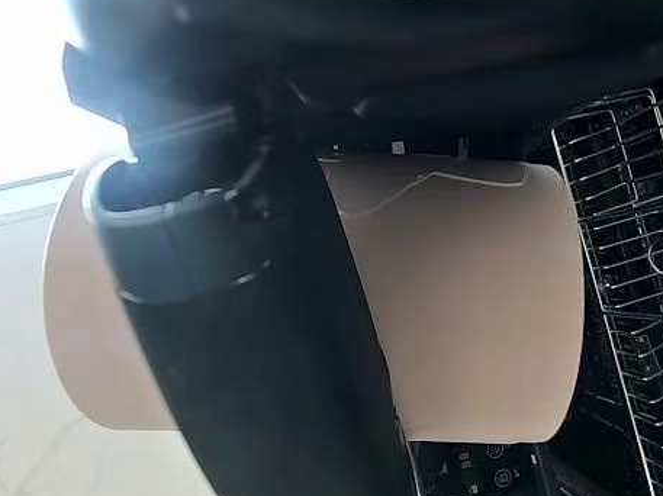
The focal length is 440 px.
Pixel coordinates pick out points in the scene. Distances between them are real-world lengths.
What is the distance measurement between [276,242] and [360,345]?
0.88 inches

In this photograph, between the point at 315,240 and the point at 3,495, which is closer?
the point at 315,240

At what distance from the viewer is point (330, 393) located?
65mm

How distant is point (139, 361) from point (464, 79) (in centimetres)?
8.5

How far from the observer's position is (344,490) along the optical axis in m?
0.070

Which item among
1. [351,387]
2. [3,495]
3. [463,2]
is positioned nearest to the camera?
[463,2]

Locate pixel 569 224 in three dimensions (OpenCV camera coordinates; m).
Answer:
(0.048, -0.005, 0.084)

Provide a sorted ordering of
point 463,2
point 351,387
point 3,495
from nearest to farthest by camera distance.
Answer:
point 463,2, point 351,387, point 3,495

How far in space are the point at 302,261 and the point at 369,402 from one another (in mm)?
26

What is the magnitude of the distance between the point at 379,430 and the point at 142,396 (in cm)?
5.6

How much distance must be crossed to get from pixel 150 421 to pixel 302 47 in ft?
0.287

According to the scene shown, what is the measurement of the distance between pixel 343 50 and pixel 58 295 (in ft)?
0.263

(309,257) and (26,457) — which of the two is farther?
(26,457)

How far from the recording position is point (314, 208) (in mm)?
63

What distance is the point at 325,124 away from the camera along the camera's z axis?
0.065m

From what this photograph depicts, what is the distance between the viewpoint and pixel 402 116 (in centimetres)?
6.2

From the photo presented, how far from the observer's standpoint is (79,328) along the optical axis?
96 millimetres

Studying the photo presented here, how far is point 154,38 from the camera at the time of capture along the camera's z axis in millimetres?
53

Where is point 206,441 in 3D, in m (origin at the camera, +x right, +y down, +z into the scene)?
(-0.018, 0.029, 0.067)

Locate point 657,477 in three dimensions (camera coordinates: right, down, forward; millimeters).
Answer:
(309, 218, 389)

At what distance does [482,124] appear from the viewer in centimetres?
6.9

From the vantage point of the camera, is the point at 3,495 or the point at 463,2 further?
the point at 3,495

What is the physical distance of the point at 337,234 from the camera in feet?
0.220
